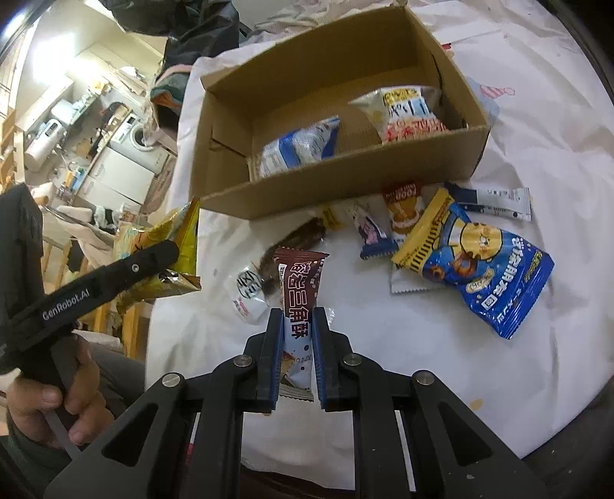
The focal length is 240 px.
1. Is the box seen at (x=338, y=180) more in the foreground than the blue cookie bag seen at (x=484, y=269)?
no
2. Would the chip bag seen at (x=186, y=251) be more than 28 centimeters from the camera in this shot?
no
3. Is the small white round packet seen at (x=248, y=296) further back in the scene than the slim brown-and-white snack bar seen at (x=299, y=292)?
yes
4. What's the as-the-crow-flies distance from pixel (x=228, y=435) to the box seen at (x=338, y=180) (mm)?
191 millimeters
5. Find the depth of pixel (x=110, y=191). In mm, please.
1876 millimeters
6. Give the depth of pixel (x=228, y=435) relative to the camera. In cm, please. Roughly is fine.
4 centimeters
